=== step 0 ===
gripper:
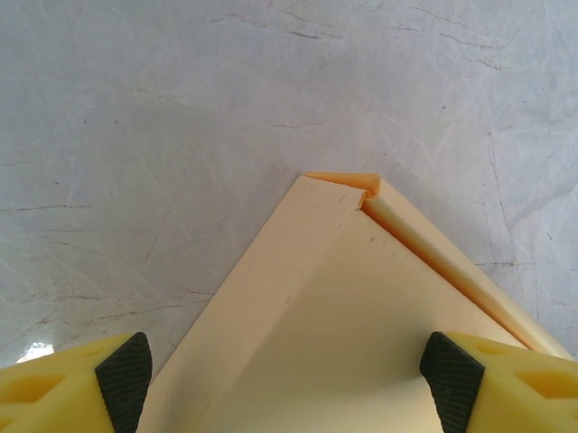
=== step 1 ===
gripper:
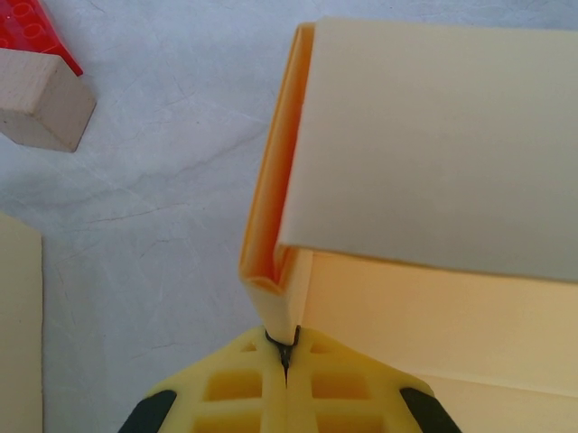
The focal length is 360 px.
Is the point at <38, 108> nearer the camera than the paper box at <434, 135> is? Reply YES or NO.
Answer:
NO.
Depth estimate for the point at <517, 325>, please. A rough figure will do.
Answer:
~126 millimeters.
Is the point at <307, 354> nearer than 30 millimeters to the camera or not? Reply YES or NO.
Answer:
NO.
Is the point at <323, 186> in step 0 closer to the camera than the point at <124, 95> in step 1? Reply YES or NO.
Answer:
YES.
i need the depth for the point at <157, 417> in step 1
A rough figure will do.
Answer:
~55 millimeters.
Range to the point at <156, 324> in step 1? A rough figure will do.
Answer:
~135 millimeters.
